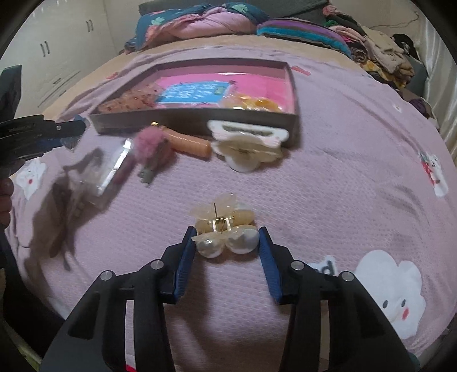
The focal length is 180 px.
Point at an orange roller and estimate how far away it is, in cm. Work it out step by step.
Position in the image: (188, 142)
Edges: (181, 153), (187, 135)
Size in the image = sqrt((187 - 181)**2 + (153 - 135)**2) = 19 px
Physical size ~ 1.9 cm
Distance from the camera = focal length * physical size / size in the image = 180 * 1.9 / 19 = 18.0 cm
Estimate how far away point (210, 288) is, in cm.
10.5
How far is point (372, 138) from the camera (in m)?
0.174
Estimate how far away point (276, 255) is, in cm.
8.6
